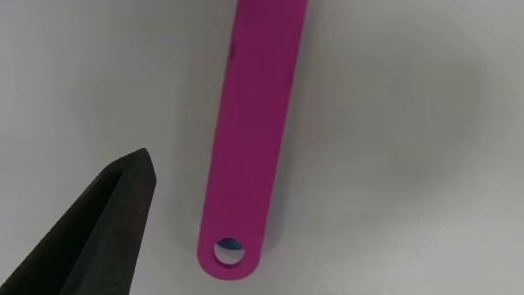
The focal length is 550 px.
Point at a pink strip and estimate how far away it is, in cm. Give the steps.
Location: (239, 201)
Opposite edges: (225, 74), (291, 86)
Size in the image = sqrt((291 - 225)^2 + (86 - 74)^2) = 67 px
Real size ≈ 1.9 cm
Depth = focal length * real size / size in the image = 550 * 1.9 / 67 = 15.6 cm
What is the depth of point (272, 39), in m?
0.157
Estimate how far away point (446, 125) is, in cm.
18.2
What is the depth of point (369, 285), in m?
0.189
